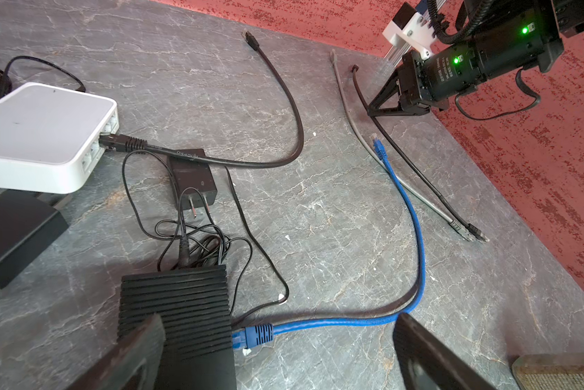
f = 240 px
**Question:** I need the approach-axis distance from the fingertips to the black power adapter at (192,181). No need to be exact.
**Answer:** Approximately 5 inches

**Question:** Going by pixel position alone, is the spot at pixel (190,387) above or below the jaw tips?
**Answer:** Below

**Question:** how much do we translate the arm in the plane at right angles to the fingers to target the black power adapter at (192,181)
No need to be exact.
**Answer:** Left 3 inches, then up 0 inches

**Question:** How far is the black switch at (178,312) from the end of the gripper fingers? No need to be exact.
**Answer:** Approximately 3 inches

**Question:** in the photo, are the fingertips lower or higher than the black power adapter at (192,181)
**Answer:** Lower

